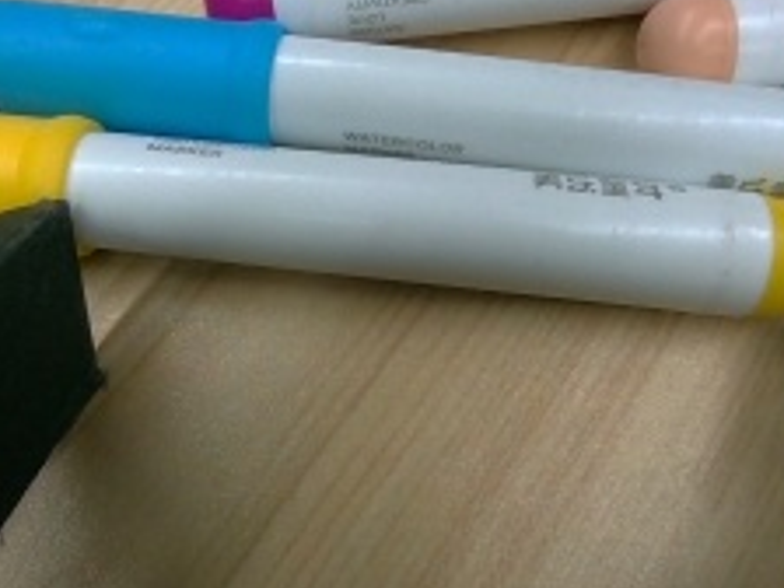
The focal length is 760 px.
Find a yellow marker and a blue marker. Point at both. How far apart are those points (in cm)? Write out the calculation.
Yellow marker: pixel (274, 208), depth ≈ 8.7 cm
Blue marker: pixel (449, 110), depth ≈ 9.3 cm
Difference in the image plane ≈ 2.4 cm
Depth difference = 9.3 - 8.7 = 0.6 cm
Straight-line distance = sqrt(difference in the image plane^2 + depth difference^2) = sqrt(2.4^2 + 0.6^2) = 2.5 cm
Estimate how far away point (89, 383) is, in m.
0.09
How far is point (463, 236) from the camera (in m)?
0.09
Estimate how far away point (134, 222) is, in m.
0.09
